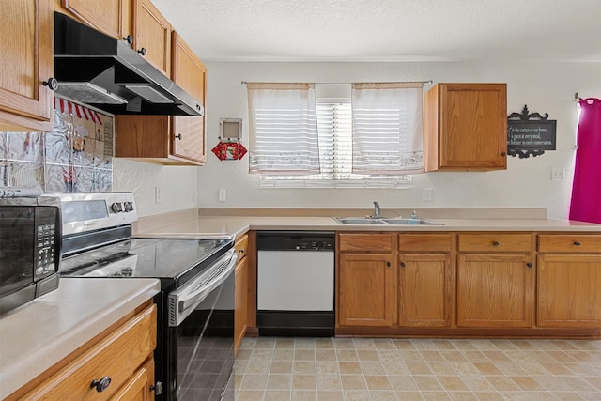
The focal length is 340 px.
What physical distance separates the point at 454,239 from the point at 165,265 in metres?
2.10

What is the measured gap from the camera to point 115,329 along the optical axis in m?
0.84

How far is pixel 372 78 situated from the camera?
3.20 metres

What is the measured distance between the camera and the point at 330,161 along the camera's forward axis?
10.6 feet

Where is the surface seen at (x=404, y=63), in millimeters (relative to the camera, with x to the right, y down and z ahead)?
(959, -1267, 3188)

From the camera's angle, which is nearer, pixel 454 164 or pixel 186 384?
pixel 186 384

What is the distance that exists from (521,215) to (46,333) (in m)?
3.57

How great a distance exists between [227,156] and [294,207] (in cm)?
78

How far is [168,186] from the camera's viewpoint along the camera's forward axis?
259 cm

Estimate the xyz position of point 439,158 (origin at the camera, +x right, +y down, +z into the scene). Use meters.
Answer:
(1.15, -0.35, 2.84)

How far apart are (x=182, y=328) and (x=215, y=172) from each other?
2258 millimetres

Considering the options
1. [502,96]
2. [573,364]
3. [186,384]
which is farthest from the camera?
[502,96]

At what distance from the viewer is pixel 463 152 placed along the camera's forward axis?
2816 mm

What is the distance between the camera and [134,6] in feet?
4.95

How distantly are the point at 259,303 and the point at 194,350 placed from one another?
1342 millimetres

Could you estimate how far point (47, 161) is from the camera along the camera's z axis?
140cm

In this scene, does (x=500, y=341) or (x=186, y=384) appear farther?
(x=500, y=341)

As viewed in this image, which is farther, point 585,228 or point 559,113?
point 559,113

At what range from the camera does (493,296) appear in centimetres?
255

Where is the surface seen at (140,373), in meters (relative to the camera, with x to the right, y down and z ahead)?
(-0.44, 0.48, 0.95)

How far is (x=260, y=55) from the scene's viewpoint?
308 centimetres

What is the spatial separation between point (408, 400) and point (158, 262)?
1.50 meters

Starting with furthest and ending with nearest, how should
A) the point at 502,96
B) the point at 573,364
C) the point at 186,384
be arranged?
the point at 502,96 > the point at 573,364 > the point at 186,384
